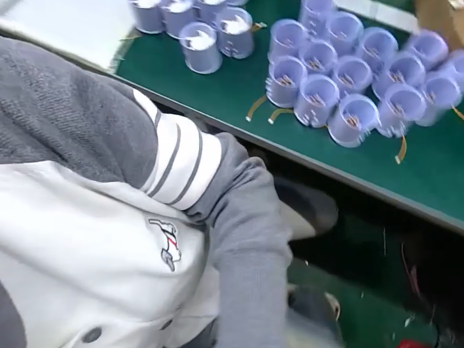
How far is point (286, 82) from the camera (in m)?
0.380
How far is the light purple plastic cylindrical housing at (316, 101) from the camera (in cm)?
39.4
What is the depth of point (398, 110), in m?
0.364
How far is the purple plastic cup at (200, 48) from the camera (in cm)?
43.0
